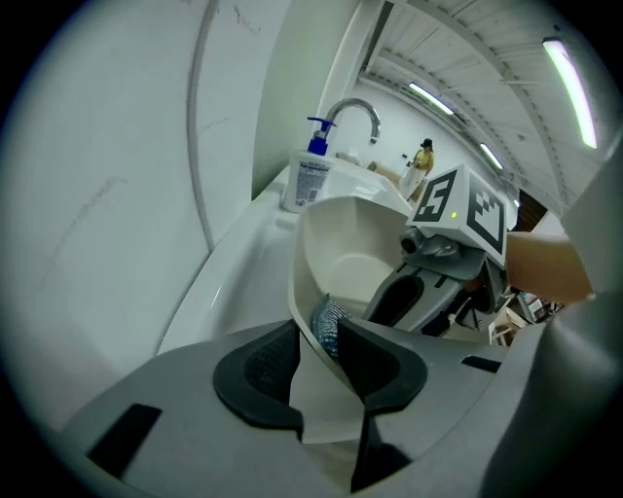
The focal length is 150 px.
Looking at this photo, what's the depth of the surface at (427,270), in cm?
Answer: Approximately 11.8 centimetres.
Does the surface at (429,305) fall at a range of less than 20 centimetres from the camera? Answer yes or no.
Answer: Yes.
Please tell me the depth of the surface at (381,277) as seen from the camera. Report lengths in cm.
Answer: Approximately 24.1 centimetres.
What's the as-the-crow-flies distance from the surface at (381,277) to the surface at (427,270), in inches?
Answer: Approximately 5.0 inches.
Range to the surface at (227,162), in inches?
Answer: Approximately 4.4 inches.
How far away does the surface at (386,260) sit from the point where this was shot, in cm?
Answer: Approximately 26.4 centimetres.
